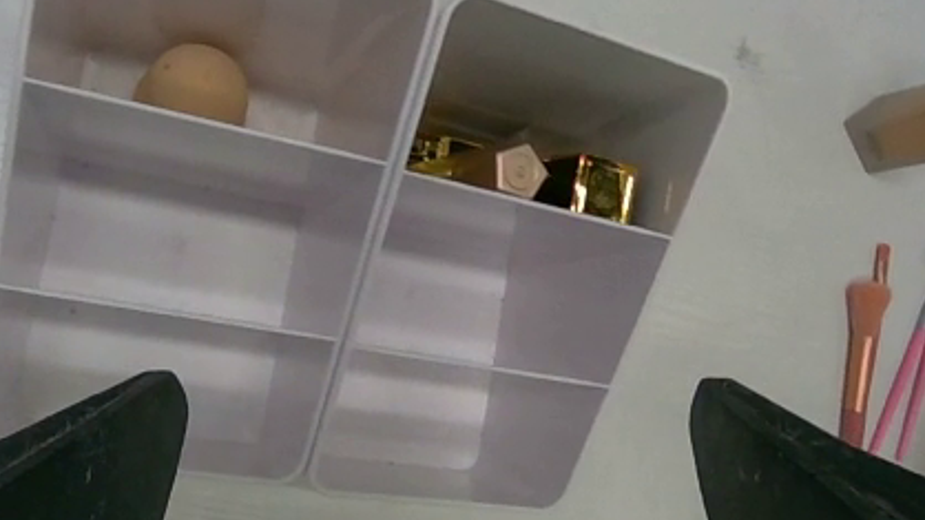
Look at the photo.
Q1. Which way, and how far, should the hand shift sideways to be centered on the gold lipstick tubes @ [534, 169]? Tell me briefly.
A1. About 1 in right.

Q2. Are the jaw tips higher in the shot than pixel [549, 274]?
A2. No.

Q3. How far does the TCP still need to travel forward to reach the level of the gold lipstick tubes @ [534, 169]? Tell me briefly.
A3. 4 in or so.

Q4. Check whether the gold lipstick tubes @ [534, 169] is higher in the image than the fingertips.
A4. Yes.

